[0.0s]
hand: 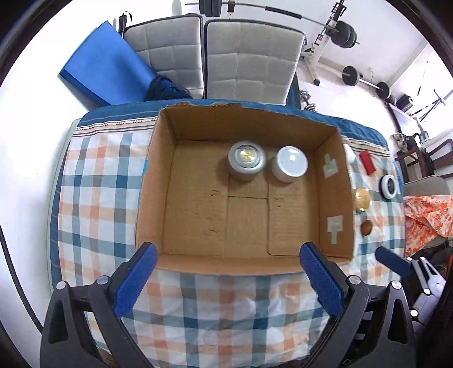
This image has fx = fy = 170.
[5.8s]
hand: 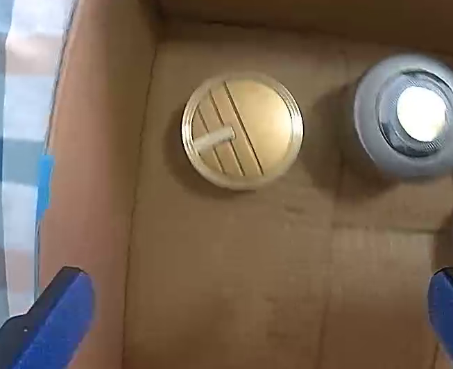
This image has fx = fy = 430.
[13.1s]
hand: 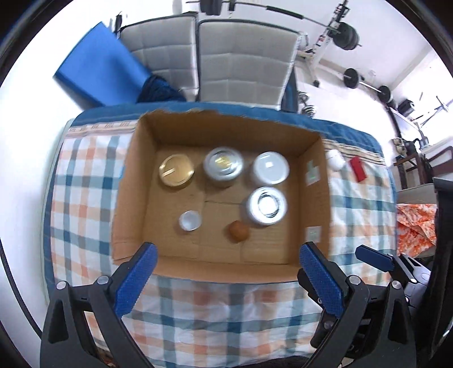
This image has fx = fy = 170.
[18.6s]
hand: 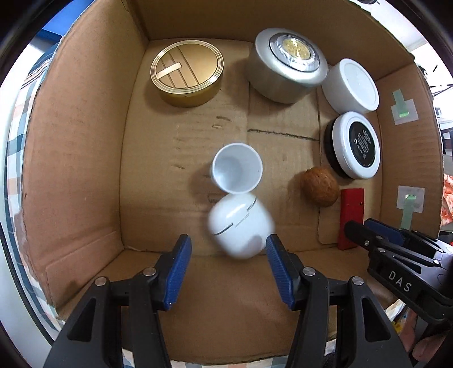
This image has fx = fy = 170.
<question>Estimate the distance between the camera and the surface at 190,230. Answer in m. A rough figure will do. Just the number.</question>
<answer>0.16</answer>
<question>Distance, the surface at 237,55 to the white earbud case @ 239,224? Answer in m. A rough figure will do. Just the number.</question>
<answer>0.17</answer>
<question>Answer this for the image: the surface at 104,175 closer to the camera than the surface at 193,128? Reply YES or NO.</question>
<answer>YES</answer>
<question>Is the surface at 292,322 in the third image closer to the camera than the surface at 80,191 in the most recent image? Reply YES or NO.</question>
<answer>NO</answer>
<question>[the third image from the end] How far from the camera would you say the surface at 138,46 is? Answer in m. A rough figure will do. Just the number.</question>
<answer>0.23</answer>
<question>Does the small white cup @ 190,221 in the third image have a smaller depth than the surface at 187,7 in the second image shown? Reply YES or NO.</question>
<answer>NO</answer>
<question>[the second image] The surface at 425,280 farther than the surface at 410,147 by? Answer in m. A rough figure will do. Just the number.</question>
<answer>0.05</answer>
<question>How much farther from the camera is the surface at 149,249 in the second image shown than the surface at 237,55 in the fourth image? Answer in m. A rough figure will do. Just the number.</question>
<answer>0.11</answer>
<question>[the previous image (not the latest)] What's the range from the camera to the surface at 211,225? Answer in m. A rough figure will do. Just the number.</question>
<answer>0.33</answer>
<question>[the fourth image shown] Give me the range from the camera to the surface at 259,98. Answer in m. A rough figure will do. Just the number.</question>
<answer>0.15</answer>
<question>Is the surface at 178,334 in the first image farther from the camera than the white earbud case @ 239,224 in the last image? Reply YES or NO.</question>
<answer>YES</answer>
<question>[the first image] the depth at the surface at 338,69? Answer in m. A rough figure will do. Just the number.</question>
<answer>1.59</answer>
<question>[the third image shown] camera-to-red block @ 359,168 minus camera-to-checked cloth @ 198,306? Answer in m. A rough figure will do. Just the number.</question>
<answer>0.09</answer>
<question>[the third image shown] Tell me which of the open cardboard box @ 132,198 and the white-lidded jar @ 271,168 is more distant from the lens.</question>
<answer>white-lidded jar</answer>
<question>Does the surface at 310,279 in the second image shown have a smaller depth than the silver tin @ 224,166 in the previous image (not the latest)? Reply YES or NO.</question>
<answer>YES</answer>
